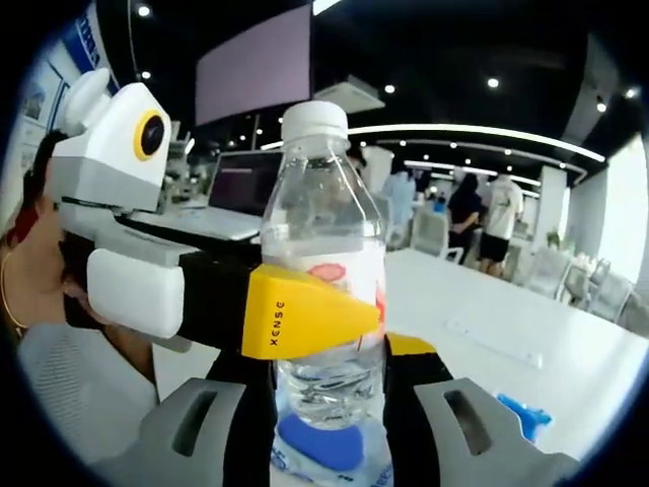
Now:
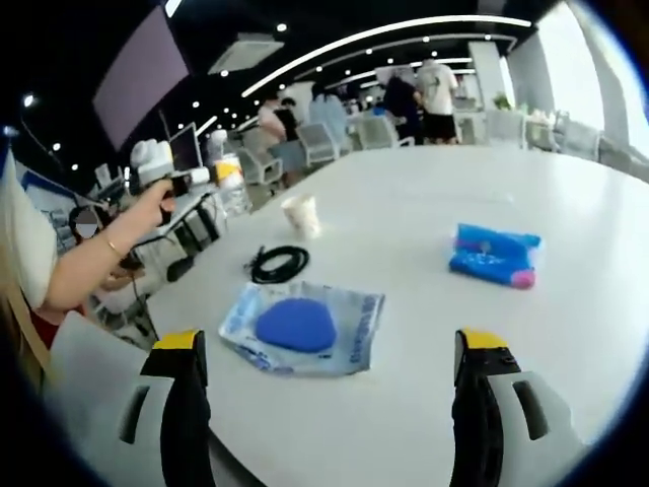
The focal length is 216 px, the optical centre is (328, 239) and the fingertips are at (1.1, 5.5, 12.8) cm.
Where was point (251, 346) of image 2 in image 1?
[273, 441]
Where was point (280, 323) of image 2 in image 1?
[306, 430]
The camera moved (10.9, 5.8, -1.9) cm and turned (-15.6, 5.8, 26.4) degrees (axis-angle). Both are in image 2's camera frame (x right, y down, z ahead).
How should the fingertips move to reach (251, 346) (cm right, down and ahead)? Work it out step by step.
Match in image 1: (273, 441)
Lens distortion: too large to triangulate
Depth by eye ≈ 23.1 cm
Right of the camera ≈ -9.5 cm
Down from the camera ≈ 13.2 cm
Offset = (right, down, depth) − fingertips = (-9.5, 13.2, 23.1) − (1.1, 5.5, 12.8) = (-10.6, 7.7, 10.3) cm
Between the fingers? no
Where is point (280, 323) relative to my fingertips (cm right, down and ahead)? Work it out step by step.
Match in image 1: (306, 430)
Lens distortion: too large to triangulate
Depth by eye ≈ 25.5 cm
Right of the camera ≈ -6.2 cm
Down from the camera ≈ 10.6 cm
Offset = (right, down, depth) − fingertips = (-6.2, 10.6, 25.5) − (1.1, 5.5, 12.8) = (-7.3, 5.1, 12.7) cm
Between the fingers? no
